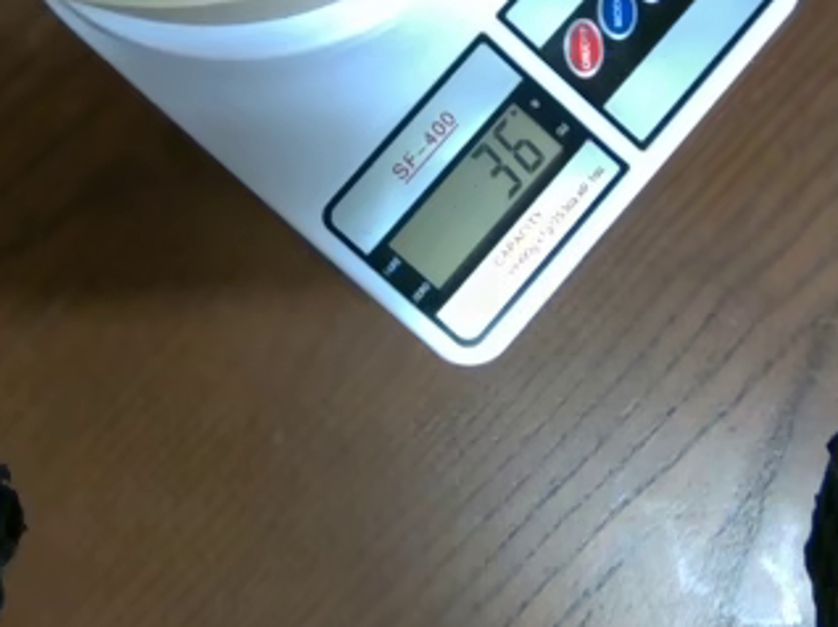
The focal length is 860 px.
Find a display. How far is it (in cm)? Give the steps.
Location: (509, 159)
Endpoints: (414, 265), (541, 128)
Span in pixels = sqrt((541 - 414)^2 + (265 - 128)^2) = 187 px
True span: about 5.2 cm
Distance = focal length * true span / span in pixels = 860 * 5.2 / 187 = 23.9 cm
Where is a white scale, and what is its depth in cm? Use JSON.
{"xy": [451, 143], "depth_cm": 23.7}
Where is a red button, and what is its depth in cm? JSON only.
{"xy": [586, 51], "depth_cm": 24.2}
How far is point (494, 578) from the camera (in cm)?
24.3
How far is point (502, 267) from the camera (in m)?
0.237
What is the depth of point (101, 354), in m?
0.248
